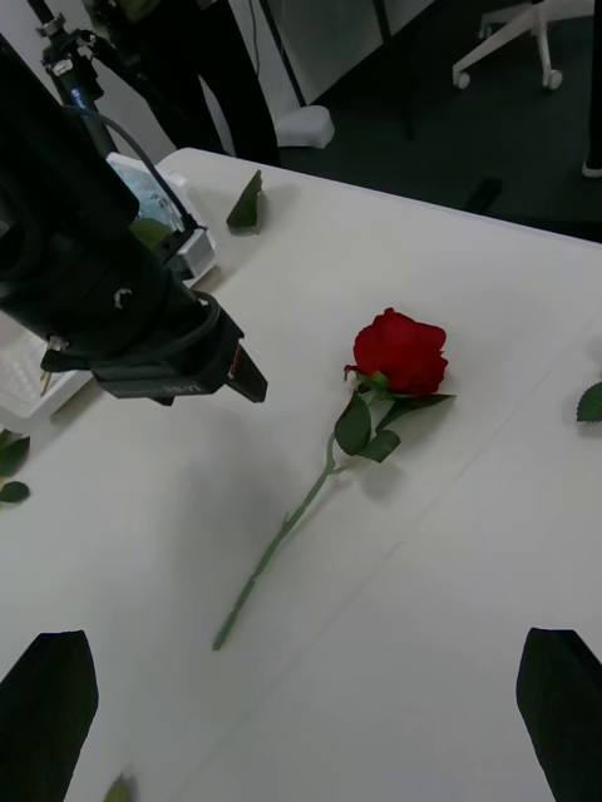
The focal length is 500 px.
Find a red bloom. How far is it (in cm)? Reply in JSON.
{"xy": [410, 357], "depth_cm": 39.1}
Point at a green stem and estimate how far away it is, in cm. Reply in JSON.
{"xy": [331, 466], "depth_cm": 42.7}
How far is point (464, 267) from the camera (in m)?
0.50
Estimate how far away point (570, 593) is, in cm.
30.7
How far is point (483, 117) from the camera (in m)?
1.88
